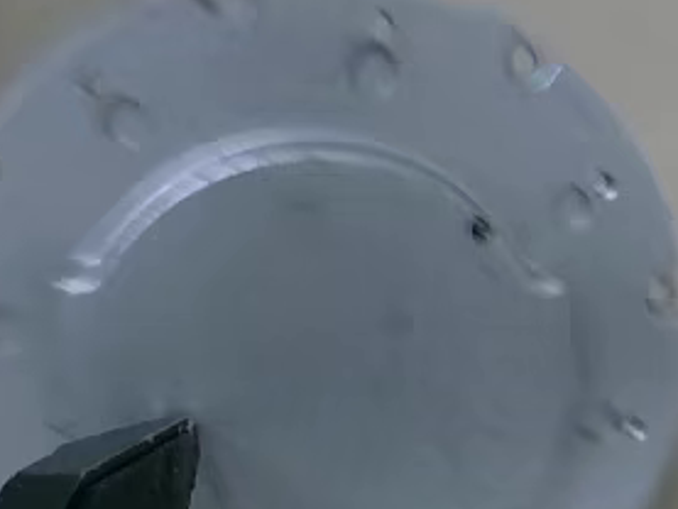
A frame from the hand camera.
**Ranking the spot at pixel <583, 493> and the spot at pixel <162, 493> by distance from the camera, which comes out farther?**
The spot at pixel <583, 493>.

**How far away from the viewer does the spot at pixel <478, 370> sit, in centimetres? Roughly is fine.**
11 cm.

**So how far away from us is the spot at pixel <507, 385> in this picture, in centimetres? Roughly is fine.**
11 cm.

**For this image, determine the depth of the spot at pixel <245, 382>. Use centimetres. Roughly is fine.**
11 cm.

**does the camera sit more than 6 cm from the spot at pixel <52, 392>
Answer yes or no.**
Yes.

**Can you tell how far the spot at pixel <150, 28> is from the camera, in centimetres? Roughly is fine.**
11 cm.

